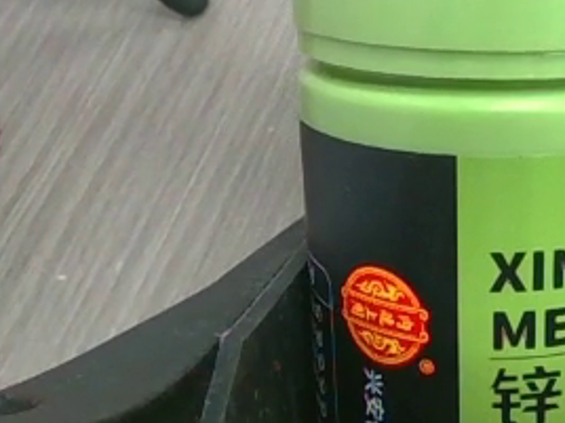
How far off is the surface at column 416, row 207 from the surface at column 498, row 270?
That's roughly 1.1 centimeters.

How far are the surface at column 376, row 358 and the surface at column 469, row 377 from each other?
~1.1 centimeters

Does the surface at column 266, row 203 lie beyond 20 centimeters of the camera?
Yes

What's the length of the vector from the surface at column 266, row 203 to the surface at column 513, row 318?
It comes to 31.9 centimeters.

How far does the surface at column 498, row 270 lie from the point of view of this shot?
That's 9.7 centimeters.

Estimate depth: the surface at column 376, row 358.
10.7 centimeters or so.

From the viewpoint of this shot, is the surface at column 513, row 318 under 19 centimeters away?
Yes

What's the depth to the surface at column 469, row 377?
I'd say 10.2 centimeters.

